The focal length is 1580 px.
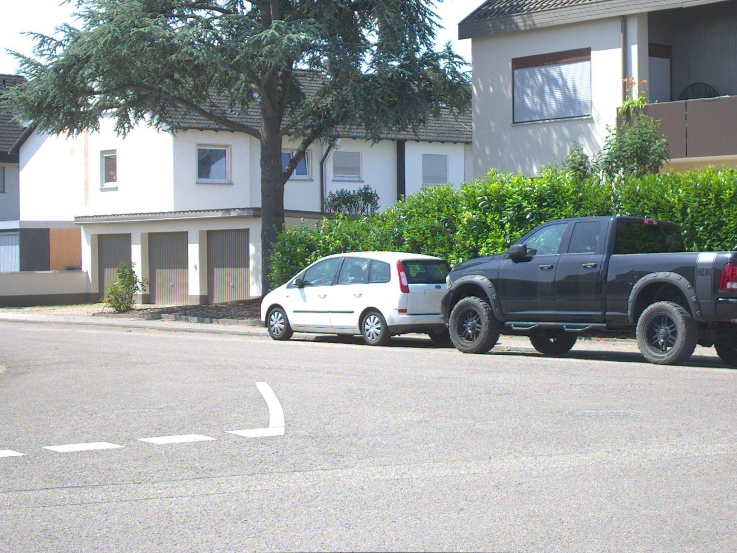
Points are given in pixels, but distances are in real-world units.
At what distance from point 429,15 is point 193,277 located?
1164cm

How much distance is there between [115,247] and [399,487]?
40764 millimetres

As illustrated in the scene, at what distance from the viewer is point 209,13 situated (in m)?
35.9

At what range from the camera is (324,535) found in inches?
311

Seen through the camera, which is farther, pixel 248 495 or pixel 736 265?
pixel 736 265

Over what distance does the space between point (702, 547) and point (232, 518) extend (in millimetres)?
2537

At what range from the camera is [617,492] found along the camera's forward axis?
916 cm

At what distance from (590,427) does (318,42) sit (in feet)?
78.5

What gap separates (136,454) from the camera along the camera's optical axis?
1129 cm

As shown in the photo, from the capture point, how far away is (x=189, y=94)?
38896 millimetres

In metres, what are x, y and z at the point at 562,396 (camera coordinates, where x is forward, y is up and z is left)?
(15.51, -1.17, -1.91)

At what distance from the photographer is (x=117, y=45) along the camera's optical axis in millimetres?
34515

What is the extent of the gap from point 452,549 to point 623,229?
15455 millimetres

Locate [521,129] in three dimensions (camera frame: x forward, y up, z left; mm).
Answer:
(36720, 3400, -3556)

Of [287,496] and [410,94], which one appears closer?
[287,496]

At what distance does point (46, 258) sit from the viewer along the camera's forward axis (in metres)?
52.9

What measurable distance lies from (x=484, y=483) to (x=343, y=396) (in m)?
6.25

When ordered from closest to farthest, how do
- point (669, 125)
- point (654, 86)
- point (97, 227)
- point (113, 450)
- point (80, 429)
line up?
1. point (113, 450)
2. point (80, 429)
3. point (669, 125)
4. point (654, 86)
5. point (97, 227)

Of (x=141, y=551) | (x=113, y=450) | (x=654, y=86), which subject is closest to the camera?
(x=141, y=551)

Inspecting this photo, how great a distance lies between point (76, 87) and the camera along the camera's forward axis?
121 ft

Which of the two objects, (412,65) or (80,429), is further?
(412,65)

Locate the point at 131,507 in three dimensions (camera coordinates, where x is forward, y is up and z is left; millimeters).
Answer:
(9082, -1316, 1359)

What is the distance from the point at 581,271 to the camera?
22.4 m
